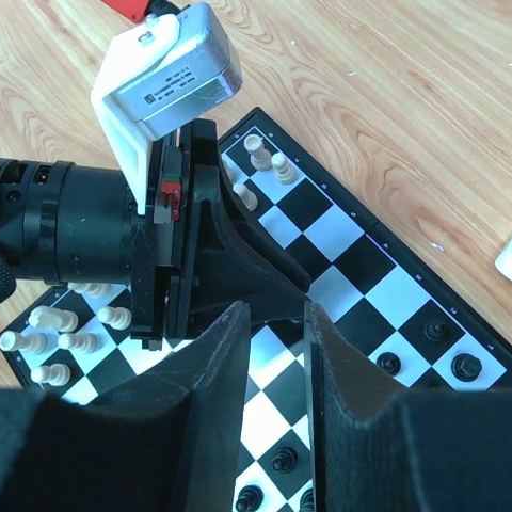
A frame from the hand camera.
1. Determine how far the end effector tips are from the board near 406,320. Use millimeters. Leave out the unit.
179
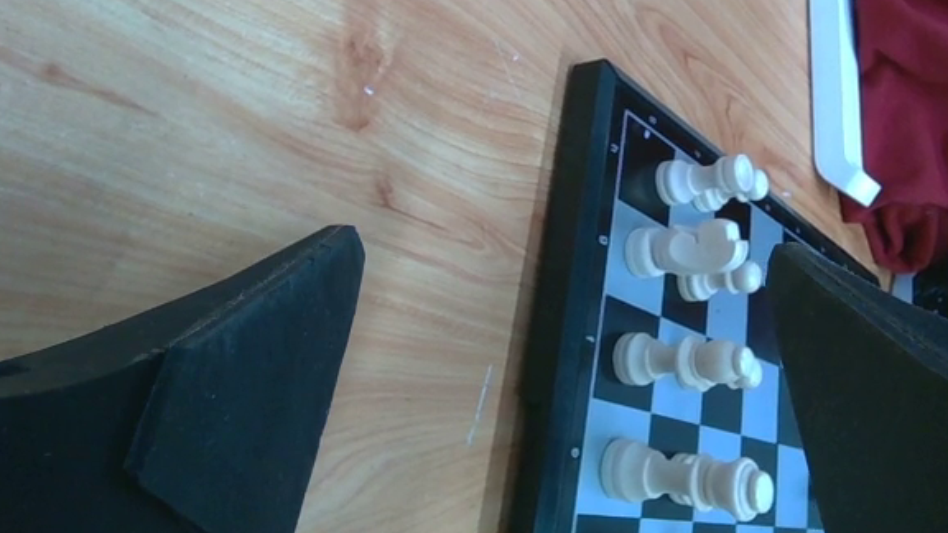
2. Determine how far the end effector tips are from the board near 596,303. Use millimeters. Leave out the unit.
73
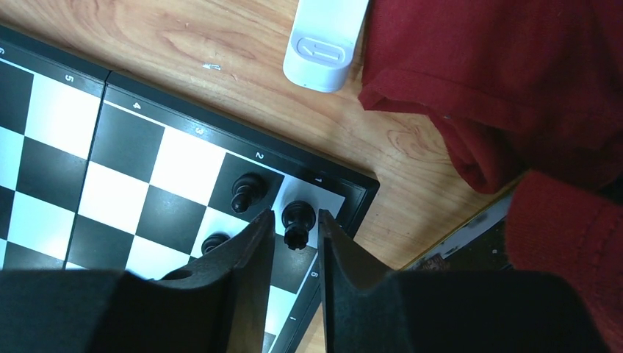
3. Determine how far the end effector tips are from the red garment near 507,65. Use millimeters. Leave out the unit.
102
